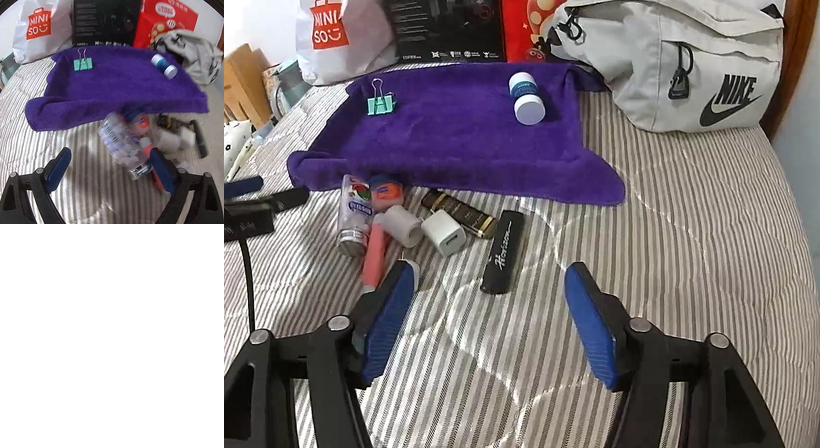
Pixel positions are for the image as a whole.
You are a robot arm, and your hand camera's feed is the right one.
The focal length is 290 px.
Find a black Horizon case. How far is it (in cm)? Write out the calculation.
Position in the image: (504, 250)
Opposite edges: (490, 249), (517, 256)
Span in pixels = √((517 − 490)² + (256 − 249)²) = 28 px
Actual span ≈ 2.4 cm
Distance from the camera = focal length × actual span / span in pixels = 290 × 2.4 / 28 = 24.9 cm
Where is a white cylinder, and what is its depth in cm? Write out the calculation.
Position in the image: (403, 224)
Opposite edges: (383, 211), (420, 240)
Span in pixels = √((420 − 383)² + (240 − 211)²) = 47 px
Actual span ≈ 4.4 cm
Distance from the camera = focal length × actual span / span in pixels = 290 × 4.4 / 47 = 27.1 cm
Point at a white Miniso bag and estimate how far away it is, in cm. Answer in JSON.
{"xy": [337, 21], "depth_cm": 38.7}
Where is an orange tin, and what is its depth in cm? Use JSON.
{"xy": [385, 194], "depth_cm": 28.2}
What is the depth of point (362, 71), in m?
0.49
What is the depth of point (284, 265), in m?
0.26
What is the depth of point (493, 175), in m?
0.28
